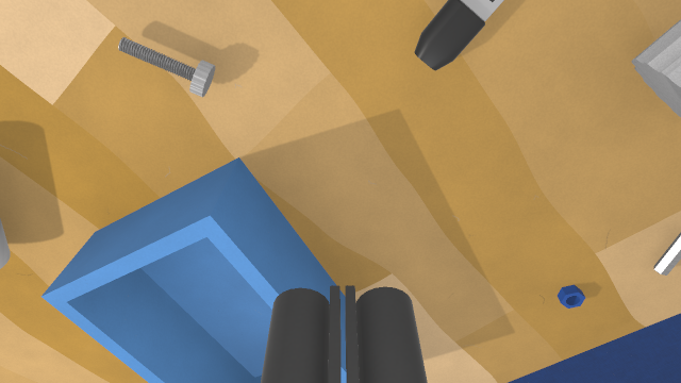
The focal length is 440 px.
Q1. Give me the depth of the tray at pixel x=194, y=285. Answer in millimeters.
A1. 214

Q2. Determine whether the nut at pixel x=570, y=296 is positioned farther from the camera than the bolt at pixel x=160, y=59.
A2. Yes

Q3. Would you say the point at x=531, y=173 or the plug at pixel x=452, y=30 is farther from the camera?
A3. point at x=531, y=173

